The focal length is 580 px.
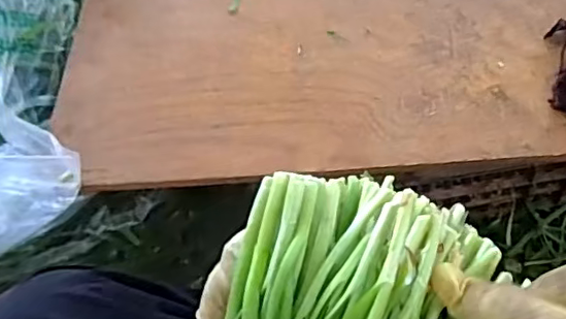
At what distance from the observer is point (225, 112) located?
50.9 centimetres

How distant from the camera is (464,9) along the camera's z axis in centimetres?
49.3

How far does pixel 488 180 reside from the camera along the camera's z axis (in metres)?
0.507

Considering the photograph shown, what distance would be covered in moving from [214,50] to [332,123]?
13.0 cm

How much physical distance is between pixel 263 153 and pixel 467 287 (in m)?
0.288

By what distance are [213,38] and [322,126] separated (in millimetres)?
135

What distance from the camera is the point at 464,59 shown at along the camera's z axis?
47.2 centimetres

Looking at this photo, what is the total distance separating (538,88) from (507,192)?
139 millimetres

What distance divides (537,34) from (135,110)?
0.343 metres

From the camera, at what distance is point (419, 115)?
1.515ft

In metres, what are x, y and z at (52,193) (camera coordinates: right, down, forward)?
(-0.158, 0.022, 0.481)

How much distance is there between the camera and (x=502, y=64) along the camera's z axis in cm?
46.0

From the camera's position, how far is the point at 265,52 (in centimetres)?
52.3

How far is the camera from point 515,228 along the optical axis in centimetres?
59.1

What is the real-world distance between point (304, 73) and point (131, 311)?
0.755 ft

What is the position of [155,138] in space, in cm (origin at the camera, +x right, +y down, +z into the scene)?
(-9.5, -1.8, 50.7)

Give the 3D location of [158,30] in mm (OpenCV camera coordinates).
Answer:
(-104, -116, 554)

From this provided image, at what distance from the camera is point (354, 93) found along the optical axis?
0.485m
